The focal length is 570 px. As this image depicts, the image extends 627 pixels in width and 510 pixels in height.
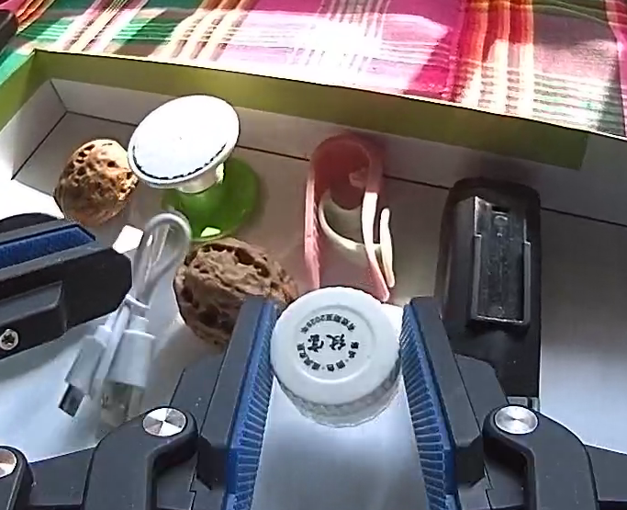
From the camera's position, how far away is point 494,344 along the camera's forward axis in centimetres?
12.1

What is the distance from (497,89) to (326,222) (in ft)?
0.302

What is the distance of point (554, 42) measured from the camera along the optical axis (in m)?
0.205

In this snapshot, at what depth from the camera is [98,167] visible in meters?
0.167

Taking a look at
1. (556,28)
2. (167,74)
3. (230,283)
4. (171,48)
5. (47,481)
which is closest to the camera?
(47,481)

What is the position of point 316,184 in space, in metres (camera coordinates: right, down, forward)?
(0.001, -0.020, 0.158)

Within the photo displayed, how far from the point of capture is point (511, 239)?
0.135 m

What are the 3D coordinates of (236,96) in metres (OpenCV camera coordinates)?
(-0.024, -0.049, 0.171)

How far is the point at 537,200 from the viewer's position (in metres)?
0.145

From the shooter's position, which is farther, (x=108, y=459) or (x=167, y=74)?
(x=167, y=74)

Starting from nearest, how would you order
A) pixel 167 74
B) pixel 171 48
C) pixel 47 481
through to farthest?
pixel 47 481, pixel 167 74, pixel 171 48

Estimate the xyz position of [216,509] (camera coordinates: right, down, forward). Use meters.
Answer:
(-0.013, 0.036, 0.072)

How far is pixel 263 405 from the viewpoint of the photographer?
0.103m

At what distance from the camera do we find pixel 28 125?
204 millimetres

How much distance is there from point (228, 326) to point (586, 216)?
0.107 metres

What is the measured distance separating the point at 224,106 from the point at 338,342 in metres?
0.082

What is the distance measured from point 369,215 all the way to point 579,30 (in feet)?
0.458

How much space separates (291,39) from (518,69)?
0.313 ft

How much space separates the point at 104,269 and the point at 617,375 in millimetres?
132

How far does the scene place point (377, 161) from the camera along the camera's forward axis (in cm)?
15.9

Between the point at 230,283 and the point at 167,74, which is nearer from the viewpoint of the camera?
the point at 230,283

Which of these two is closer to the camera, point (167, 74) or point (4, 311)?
point (4, 311)

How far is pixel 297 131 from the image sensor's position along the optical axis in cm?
17.2
